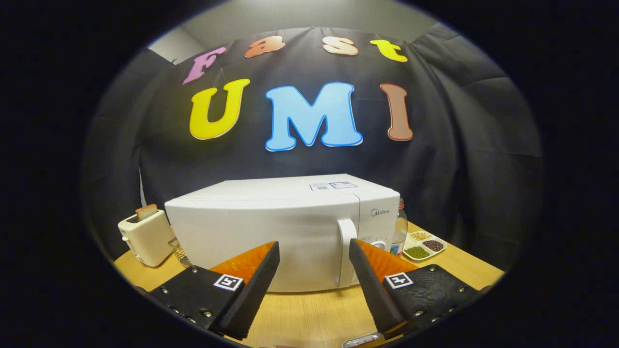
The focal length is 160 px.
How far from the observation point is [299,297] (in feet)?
0.778

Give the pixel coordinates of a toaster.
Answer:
(145, 239)

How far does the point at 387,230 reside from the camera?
0.225 metres

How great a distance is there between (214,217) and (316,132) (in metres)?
0.453

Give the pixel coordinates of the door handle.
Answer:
(346, 251)

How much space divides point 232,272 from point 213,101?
74.8 centimetres

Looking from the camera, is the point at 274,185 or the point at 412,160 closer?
the point at 274,185

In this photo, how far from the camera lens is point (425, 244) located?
0.354m

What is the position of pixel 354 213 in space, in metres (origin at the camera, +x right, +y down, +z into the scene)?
(0.057, 0.053, 0.212)

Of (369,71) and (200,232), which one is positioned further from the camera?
(369,71)

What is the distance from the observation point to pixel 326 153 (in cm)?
54.6

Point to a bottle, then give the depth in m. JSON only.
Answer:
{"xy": [399, 234], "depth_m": 0.260}

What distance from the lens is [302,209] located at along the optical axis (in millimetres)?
202

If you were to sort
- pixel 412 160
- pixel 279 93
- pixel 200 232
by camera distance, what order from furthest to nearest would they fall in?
pixel 412 160
pixel 279 93
pixel 200 232

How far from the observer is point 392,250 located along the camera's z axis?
0.263 meters

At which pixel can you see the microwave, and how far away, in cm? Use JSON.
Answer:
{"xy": [271, 227], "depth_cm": 20.2}

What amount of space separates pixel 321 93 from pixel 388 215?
545mm

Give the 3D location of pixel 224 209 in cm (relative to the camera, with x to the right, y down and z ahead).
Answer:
(-12.4, 4.7, 19.3)

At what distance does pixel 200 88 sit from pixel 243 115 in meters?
0.389

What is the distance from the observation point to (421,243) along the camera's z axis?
362 millimetres

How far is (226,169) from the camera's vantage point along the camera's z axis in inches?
21.69
